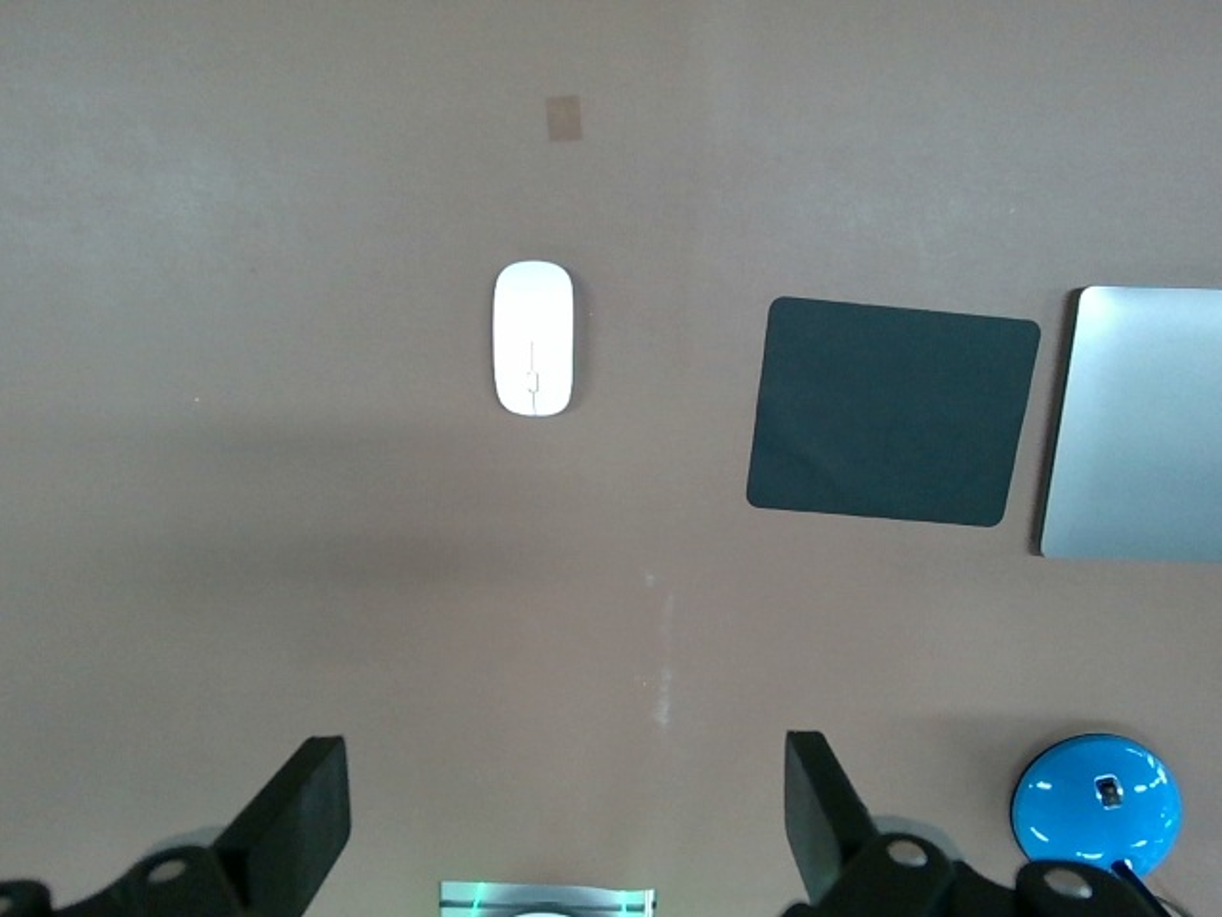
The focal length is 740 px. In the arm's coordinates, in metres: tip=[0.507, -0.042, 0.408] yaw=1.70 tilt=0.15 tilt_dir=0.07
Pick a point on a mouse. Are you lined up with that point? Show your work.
Mouse: pixel (531, 297)
Spot straight below the gripper: (607, 419)
Offset right in the picture: about -0.053 m
Offset up in the picture: about 0.093 m
Picture right, in the arm's axes = (cos(yaw), sin(yaw)) = (cos(1.70), sin(1.70)) = (-0.129, 0.992)
Picture up, in the arm's axes = (-sin(yaw), cos(yaw)) = (-0.992, -0.129)
Move = offset right * picture right + offset up * picture up = -0.053 * (-0.129, 0.992) + 0.093 * (-0.992, -0.129) = (-0.085, -0.065) m
Target = tip + move = (0.507, -0.042) + (-0.085, -0.065) = (0.422, -0.107) m
Distance to move = sqrt((-0.085)^2 + (-0.065)^2) = 0.107 m
Lined up (within 0.02 m)? 0.107 >= 0.02, so no
